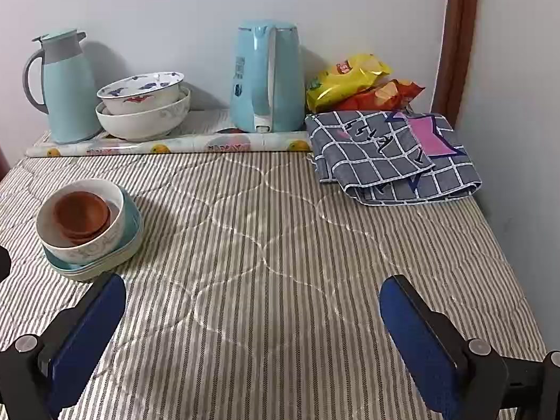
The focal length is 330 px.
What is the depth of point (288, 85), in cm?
56.1
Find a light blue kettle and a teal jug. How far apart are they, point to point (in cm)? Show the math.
Light blue kettle: at (272, 78), depth ≈ 54.1 cm
Teal jug: at (68, 86), depth ≈ 57.4 cm
Gap across the image ≈ 41.4 cm
Depth gap = 57.4 - 54.1 = 3.3 cm
Total distance = √(gap across the image² + depth gap²) = √(41.4² + 3.3²) = 41.5 cm
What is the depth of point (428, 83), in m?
0.692
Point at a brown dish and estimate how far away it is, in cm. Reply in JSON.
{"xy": [83, 215], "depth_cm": 38.5}
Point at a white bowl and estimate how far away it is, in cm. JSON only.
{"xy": [83, 254], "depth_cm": 33.0}
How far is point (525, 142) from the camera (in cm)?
43.1
